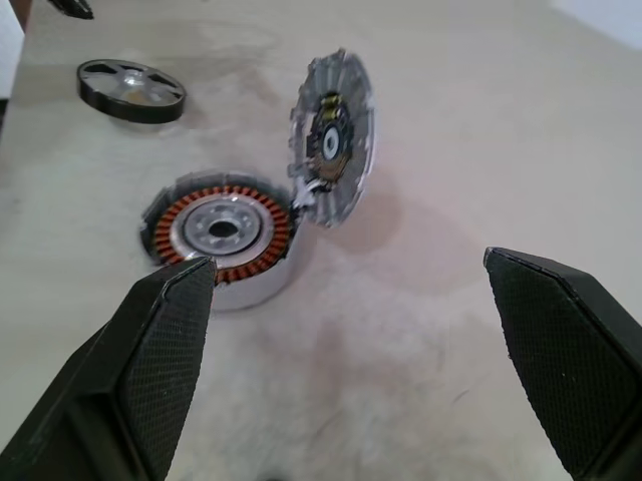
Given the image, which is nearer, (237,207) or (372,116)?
(372,116)

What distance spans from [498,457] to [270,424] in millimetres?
110

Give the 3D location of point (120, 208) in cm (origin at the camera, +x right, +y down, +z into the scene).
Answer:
(-13.7, -2.3, 27.9)

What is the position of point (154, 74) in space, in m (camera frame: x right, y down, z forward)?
(-0.142, -0.148, 0.350)

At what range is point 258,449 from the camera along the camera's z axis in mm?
185

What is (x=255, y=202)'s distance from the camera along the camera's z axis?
0.256 meters

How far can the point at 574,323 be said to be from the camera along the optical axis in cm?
7.0

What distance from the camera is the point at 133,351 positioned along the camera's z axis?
62 millimetres

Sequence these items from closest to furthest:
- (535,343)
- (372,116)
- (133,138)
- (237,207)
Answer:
(535,343), (372,116), (237,207), (133,138)

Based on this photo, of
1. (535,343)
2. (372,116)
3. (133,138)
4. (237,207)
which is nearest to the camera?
(535,343)

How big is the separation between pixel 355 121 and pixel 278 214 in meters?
0.083

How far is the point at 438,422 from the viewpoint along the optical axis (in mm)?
198

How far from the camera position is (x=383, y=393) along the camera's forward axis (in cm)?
20.6

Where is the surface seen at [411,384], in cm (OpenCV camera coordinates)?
(5.1, 7.6, 21.0)

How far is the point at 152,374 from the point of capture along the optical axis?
0.066m

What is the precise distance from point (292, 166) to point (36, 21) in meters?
0.453

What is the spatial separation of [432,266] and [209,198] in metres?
0.153

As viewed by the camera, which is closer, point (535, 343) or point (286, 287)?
point (535, 343)

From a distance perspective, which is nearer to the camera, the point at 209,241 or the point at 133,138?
the point at 209,241

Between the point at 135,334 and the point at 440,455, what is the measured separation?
17.6 cm

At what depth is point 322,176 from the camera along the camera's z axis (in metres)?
0.224

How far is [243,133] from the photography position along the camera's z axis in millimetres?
349
